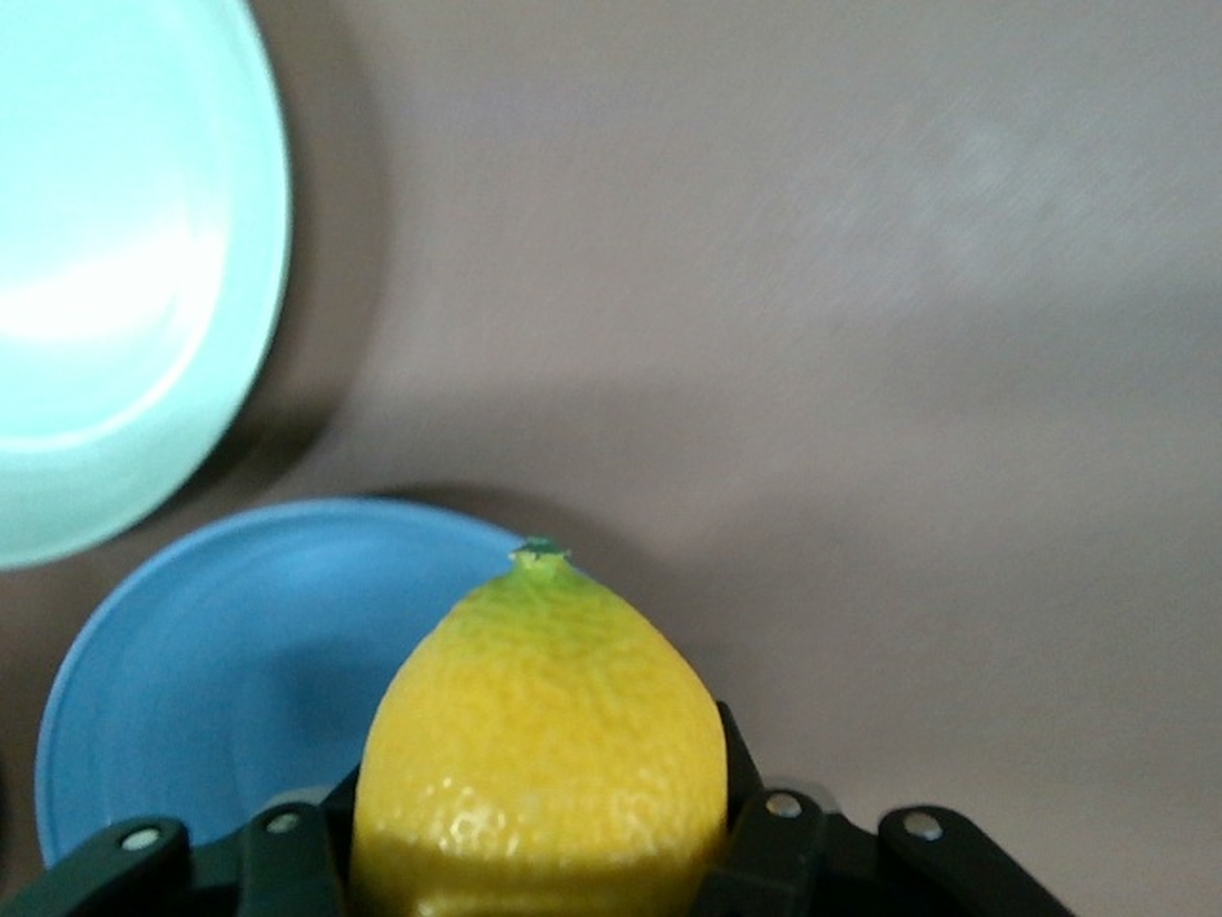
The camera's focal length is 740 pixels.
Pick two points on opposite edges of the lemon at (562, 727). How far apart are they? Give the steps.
True size ≈ 5.4 cm
Opposite edges: (373, 727), (720, 727)
Size in pixels = 720 - 373 = 347 px
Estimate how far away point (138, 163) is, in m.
0.196
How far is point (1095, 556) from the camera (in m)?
0.195
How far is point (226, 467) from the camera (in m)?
0.213
